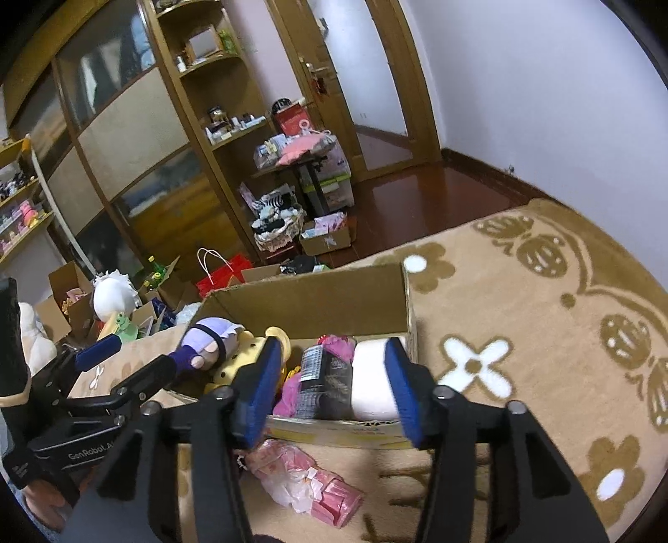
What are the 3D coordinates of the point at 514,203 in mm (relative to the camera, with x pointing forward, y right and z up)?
(1178, 1048, 430)

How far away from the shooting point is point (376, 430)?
0.469 feet

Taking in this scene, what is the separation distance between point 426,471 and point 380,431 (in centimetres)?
9.3

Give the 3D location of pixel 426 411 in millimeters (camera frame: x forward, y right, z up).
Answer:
(71, 30, -43)

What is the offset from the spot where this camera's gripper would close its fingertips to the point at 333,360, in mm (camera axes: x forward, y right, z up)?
(86, -1, -35)

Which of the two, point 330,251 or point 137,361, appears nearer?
point 137,361

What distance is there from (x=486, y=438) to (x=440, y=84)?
6.859 ft

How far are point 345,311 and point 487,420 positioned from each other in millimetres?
218

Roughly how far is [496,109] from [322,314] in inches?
61.24

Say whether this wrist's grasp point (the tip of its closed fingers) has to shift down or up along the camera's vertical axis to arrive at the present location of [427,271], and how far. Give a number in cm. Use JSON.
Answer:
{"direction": "up", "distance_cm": 4.5}

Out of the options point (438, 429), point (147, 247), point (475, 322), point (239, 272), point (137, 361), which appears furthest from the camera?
point (147, 247)

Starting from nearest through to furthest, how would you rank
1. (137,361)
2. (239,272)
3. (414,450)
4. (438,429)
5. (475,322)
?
(438,429), (414,450), (475,322), (137,361), (239,272)

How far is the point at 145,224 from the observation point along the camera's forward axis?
1216 millimetres

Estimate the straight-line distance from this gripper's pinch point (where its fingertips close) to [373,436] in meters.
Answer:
0.086

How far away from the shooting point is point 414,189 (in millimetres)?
1594

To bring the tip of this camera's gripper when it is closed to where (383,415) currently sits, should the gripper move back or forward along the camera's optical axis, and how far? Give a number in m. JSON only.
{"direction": "forward", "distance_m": 0.058}

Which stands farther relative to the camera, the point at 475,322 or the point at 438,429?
the point at 475,322

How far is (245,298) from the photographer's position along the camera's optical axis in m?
0.297

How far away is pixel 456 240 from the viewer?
0.376m

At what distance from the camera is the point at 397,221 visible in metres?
1.362

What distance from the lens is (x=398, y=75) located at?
1.396 metres

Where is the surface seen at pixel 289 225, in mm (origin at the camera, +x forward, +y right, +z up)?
(1228, -214, 254)

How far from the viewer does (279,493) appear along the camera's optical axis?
0.568ft

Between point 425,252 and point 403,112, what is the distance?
1729 millimetres

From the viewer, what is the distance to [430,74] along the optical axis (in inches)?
54.67

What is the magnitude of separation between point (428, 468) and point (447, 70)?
199.5 cm

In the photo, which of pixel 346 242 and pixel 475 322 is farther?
pixel 346 242
